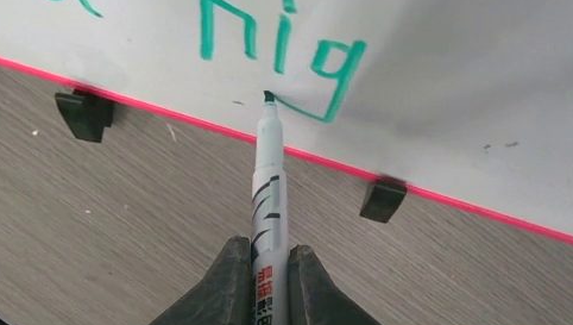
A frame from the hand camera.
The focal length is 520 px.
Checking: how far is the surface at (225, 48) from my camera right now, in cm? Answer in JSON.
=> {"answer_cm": 16.1}
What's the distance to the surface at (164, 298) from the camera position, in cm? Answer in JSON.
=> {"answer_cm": 29.0}
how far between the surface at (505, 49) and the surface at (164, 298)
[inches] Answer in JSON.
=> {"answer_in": 9.2}
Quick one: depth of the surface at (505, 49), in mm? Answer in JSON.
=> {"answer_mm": 118}
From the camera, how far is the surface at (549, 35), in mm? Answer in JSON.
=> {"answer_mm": 110}
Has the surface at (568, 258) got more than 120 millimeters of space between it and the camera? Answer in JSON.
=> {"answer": true}
